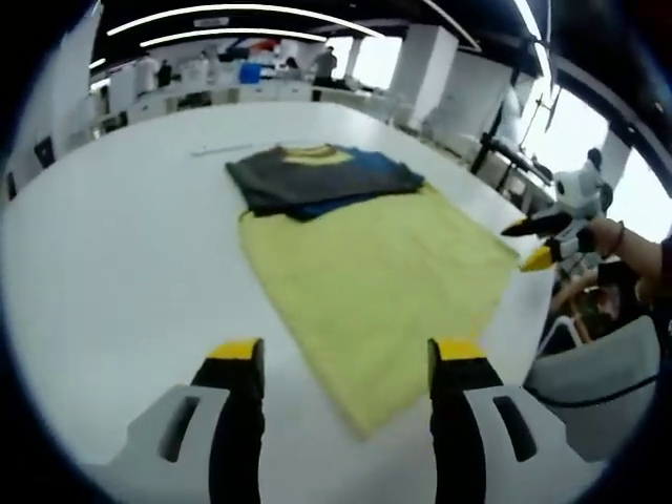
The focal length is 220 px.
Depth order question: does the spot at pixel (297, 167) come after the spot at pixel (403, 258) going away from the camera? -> yes
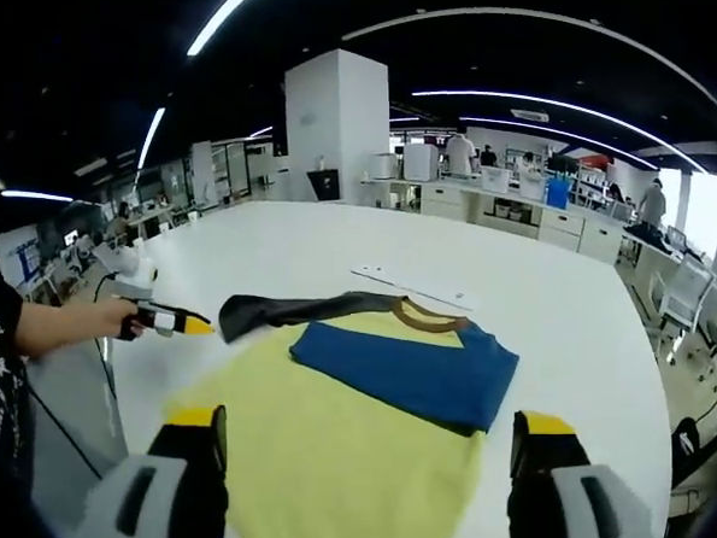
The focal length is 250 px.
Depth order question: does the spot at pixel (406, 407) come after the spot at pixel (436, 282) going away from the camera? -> no
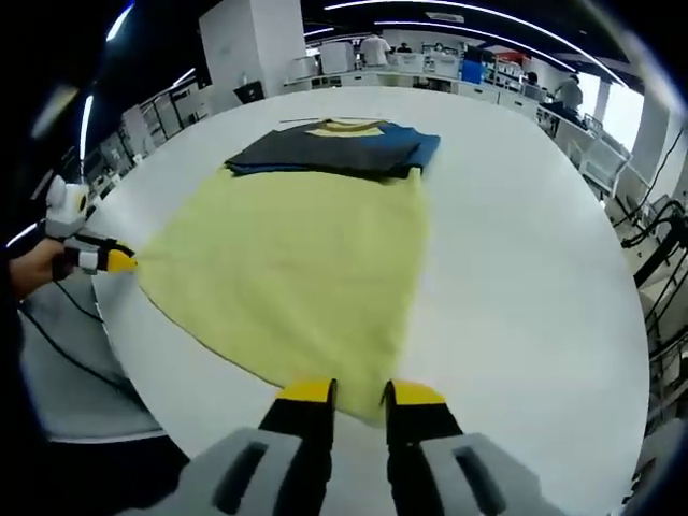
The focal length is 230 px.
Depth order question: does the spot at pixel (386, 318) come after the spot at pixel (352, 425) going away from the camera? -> yes
